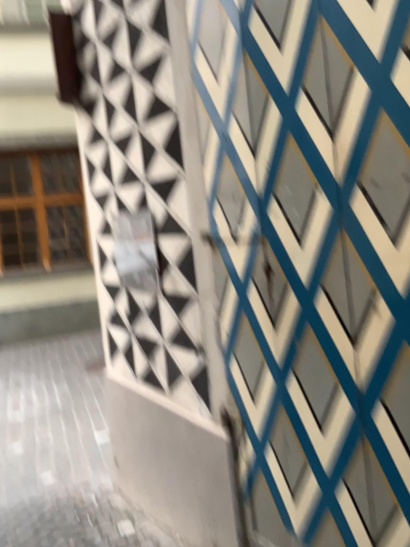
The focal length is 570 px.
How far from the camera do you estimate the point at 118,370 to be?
3.31 m

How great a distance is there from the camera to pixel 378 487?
65.4 inches

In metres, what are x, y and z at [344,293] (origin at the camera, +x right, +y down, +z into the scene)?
(0.40, 0.06, 1.67)

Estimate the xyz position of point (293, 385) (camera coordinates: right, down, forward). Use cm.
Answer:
(30, 37, 193)

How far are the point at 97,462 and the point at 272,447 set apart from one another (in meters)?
2.28

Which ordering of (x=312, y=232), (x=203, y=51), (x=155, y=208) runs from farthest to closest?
(x=155, y=208), (x=203, y=51), (x=312, y=232)

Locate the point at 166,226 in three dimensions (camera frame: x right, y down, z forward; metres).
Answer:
(-0.18, -0.21, 2.60)

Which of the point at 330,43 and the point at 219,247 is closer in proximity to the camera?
the point at 330,43

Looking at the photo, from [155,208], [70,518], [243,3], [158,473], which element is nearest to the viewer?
[243,3]

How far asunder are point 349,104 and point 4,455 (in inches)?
153

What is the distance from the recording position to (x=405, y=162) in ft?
4.60

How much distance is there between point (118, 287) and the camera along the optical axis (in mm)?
3151

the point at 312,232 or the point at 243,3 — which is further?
the point at 243,3

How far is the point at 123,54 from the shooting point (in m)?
2.75

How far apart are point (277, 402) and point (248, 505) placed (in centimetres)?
54

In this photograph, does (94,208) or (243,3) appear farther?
(94,208)

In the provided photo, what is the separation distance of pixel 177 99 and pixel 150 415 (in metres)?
1.61

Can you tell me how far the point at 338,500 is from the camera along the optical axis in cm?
182

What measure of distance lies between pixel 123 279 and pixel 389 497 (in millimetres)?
1847

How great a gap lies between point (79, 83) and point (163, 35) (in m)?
1.15

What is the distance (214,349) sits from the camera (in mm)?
2391

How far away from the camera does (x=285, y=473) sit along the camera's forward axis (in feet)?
6.74

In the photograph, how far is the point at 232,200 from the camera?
6.89 ft
